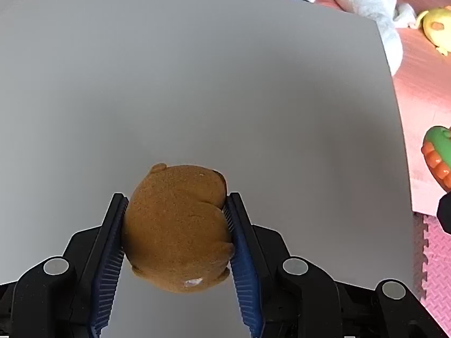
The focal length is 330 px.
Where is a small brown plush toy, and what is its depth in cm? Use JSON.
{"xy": [176, 239], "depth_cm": 9.1}
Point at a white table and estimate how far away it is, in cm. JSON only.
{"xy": [123, 90], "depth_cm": 27.0}
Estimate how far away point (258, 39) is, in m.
0.32
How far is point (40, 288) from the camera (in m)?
0.07
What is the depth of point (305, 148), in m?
0.23
